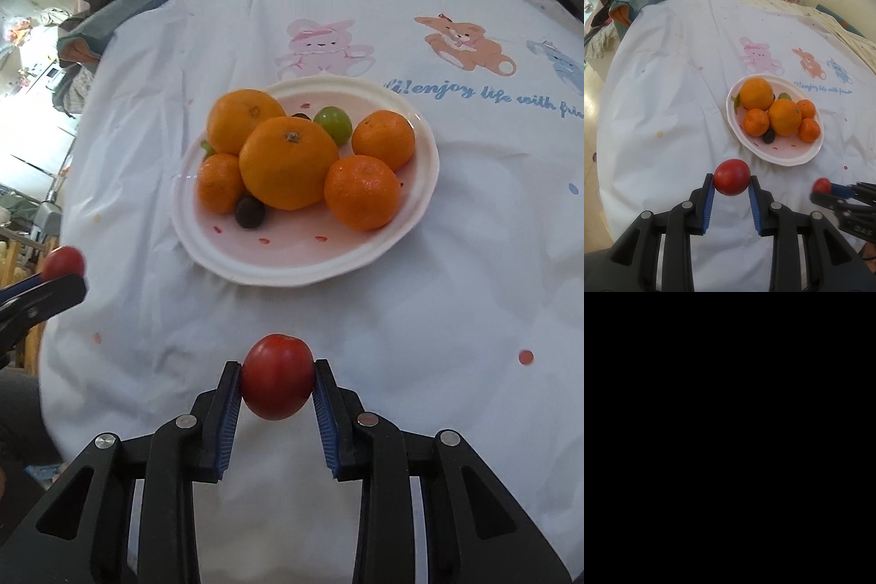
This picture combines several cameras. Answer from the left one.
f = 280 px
Prompt: how far away is the bench at (490, 292) from the camera in this shot
I need it in centimeters. Format: JSON
Response: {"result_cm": 12.6}

Prompt: Estimate how far from the lens the plate at (288, 251) is. I need it in centimeters. Format: JSON
Response: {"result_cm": 17.5}

Prompt: Quick one: depth of the spot at pixel (286, 364)? I need it in centimeters. Format: JSON
Response: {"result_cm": 10.1}

Prompt: Give me the range from the camera to the small tomato at (277, 382). I need it in centimeters. Format: JSON
Response: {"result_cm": 10.0}

Prompt: Identify whichever of the spot at pixel (61, 253) and the spot at pixel (144, 246) lies farther from the camera. Format: JSON
Response: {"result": "spot at pixel (144, 246)"}

Prompt: How far into the scene is the spot at pixel (131, 106), counting from the camera? I need it in centimeters. Format: JSON
Response: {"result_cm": 28.4}

Prompt: Could you work out the distance between the bench at (490, 292) and the spot at pixel (144, 246)? I need it in centimeters. Format: JSON
Response: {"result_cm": 24.9}

